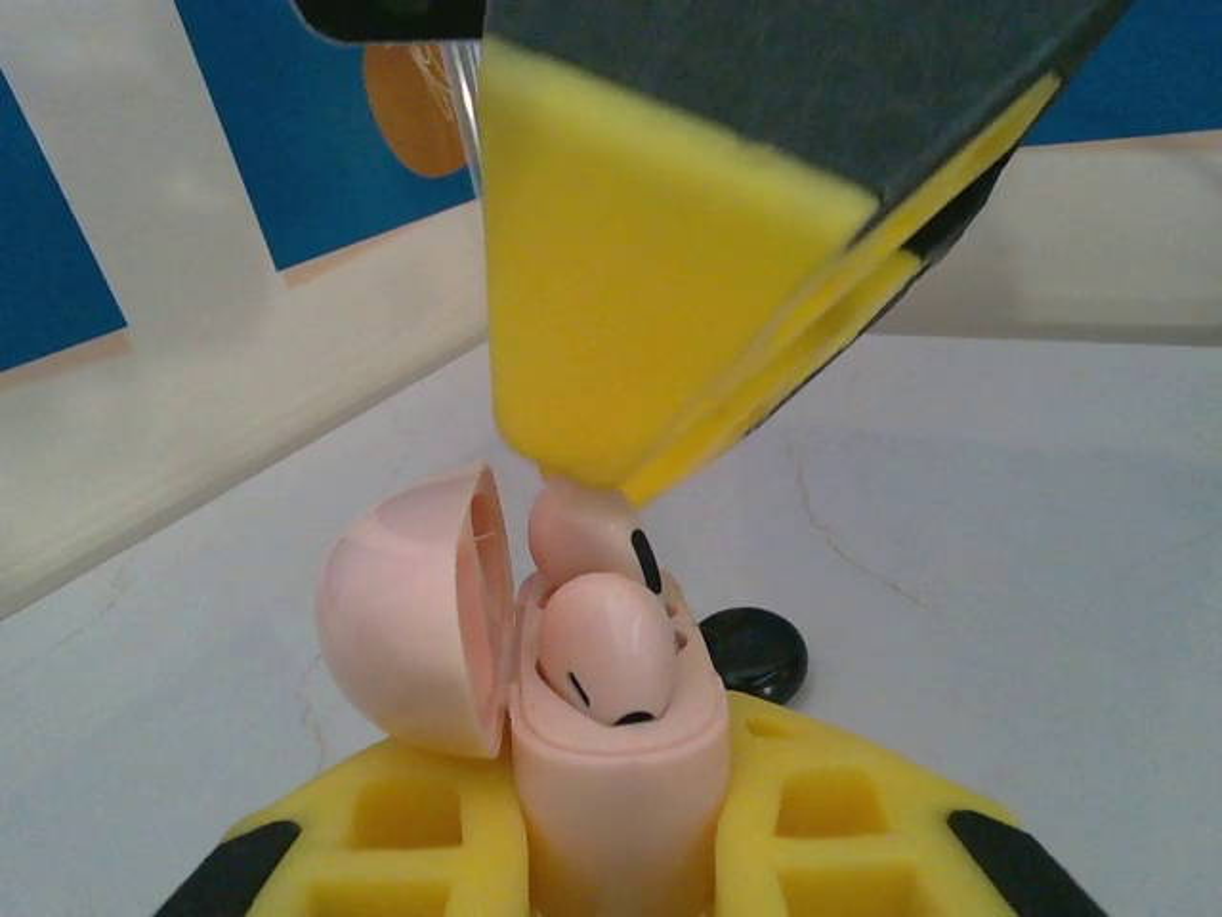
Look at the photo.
Q1. If this image were projected onto a see-through screen, is the lid on the right or left for viewers behind the screen?
A1. Right.

Q2. Suppose someone pokes the lid so it slides right in the picture; does it go toward the centre or away from the centre of the frame?
A2. Toward the centre.

